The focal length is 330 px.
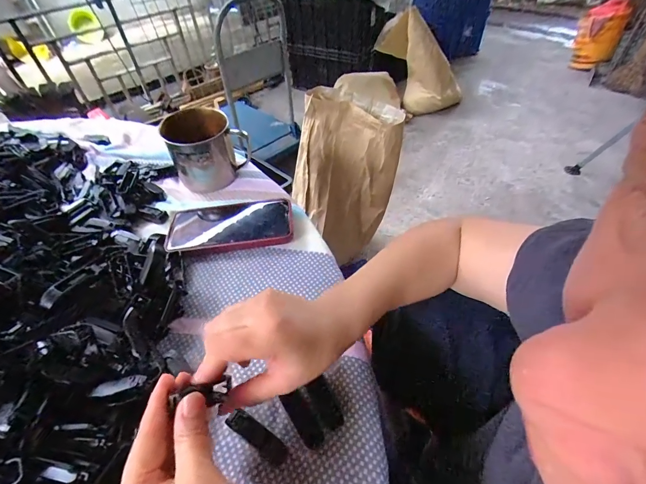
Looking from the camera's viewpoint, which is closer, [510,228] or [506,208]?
[510,228]

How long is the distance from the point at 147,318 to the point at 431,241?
308 mm

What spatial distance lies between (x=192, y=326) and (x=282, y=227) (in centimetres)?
15.5

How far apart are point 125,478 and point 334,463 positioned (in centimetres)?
14.7

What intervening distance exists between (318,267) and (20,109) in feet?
8.402

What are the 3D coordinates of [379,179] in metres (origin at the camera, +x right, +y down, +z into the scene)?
(0.182, -0.204, 1.067)

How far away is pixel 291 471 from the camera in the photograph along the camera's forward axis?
259 millimetres

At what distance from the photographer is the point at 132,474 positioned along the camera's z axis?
19.0 centimetres

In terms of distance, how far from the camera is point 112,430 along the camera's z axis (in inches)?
10.29

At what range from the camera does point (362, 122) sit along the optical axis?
3.125 ft

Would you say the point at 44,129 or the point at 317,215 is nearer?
the point at 44,129

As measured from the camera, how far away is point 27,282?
0.311 metres

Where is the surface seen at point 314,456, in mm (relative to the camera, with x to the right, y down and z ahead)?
(-7, 173, 264)

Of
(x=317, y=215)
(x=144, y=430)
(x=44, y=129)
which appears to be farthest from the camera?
(x=317, y=215)

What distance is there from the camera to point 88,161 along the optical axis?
0.556m

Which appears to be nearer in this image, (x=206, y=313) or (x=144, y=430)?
(x=144, y=430)

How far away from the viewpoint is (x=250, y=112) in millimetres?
2174

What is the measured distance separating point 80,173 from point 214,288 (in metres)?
0.346

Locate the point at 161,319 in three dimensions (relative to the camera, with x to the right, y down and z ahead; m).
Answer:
(-0.166, 0.080, 0.339)

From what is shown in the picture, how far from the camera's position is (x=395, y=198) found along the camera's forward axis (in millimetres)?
1682

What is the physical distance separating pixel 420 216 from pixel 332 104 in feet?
2.881

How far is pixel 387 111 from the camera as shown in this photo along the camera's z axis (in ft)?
3.143

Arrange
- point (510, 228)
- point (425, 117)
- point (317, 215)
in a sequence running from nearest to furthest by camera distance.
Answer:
point (510, 228)
point (317, 215)
point (425, 117)
